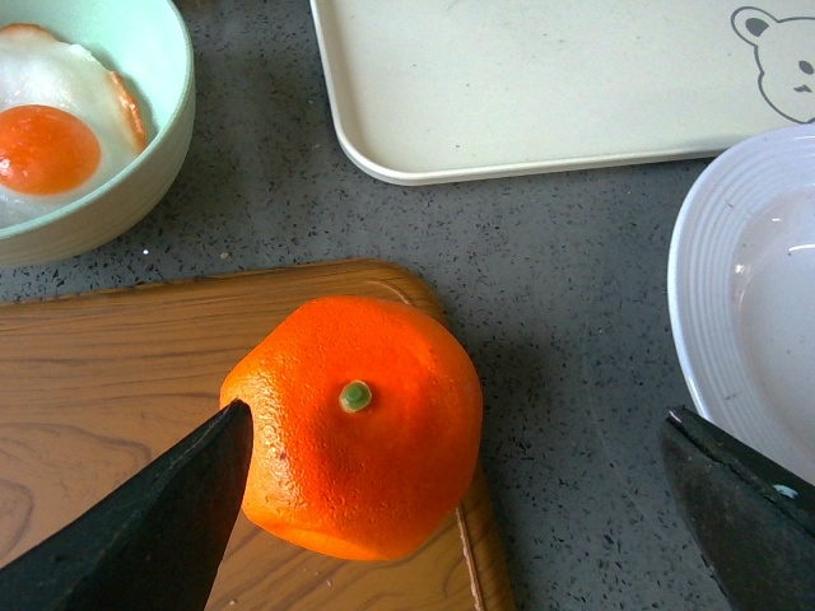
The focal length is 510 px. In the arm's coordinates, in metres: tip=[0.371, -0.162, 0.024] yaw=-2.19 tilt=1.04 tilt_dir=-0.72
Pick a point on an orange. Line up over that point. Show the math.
Orange: at (361, 388)
Spot straight below the gripper: (425, 448)
Gap right in the picture ≈ -0.016 m
Gap up in the picture ≈ 0.013 m
Picture right, in the arm's axes = (cos(yaw), sin(yaw)) = (cos(-2.19), sin(-2.19)) = (-0.580, -0.814)
Picture up, in the arm's axes = (-sin(yaw), cos(yaw)) = (0.814, -0.580)
Move = gap right · picture right + gap up · picture up = -0.016 · (-0.580, -0.814) + 0.013 · (0.814, -0.580) = (0.020, 0.005) m
Goal = tip + move = (0.371, -0.162) + (0.020, 0.005) = (0.391, -0.157) m
Distance to move = √(0.020² + 0.005²) = 0.021 m
Lined up before the move (within 0.02 m)? 0.021 ≥ 0.02, so no
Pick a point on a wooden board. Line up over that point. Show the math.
Wooden board: at (111, 374)
Spot straight below the gripper: (425, 448)
Gap right in the picture ≈ -0.098 m
Gap up in the picture ≈ 0.034 m
Picture right, in the arm's axes = (cos(yaw), sin(yaw)) = (cos(-2.19), sin(-2.19)) = (-0.580, -0.814)
Picture up, in the arm's axes = (-sin(yaw), cos(yaw)) = (0.814, -0.580)
Move = gap right · picture right + gap up · picture up = -0.098 · (-0.580, -0.814) + 0.034 · (0.814, -0.580) = (0.085, 0.060) m
Goal = tip + move = (0.371, -0.162) + (0.085, 0.060) = (0.456, -0.102) m
Distance to move = √(0.085² + 0.060²) = 0.104 m
Lined up before the move (within 0.02 m)? 0.104 ≥ 0.02, so no
